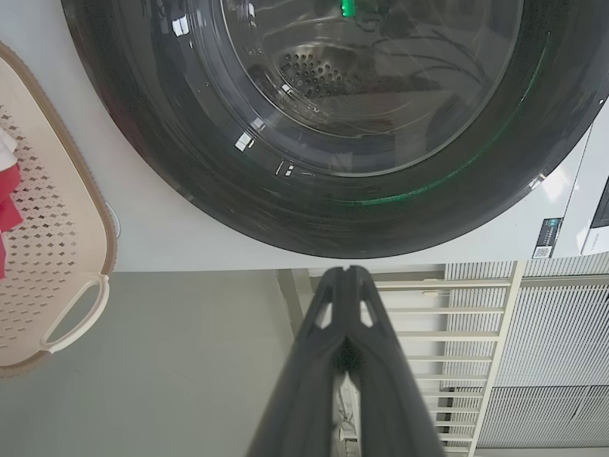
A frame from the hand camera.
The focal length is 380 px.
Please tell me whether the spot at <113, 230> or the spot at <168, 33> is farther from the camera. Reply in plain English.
Depth comparison of the spot at <113, 230> and the spot at <168, 33>: the farther is the spot at <113, 230>.
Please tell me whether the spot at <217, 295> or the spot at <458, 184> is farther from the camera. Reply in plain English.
Depth comparison of the spot at <217, 295> and the spot at <458, 184>: the farther is the spot at <217, 295>.
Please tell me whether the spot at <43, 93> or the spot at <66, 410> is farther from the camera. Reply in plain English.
Depth comparison of the spot at <43, 93> and the spot at <66, 410>: the farther is the spot at <66, 410>.
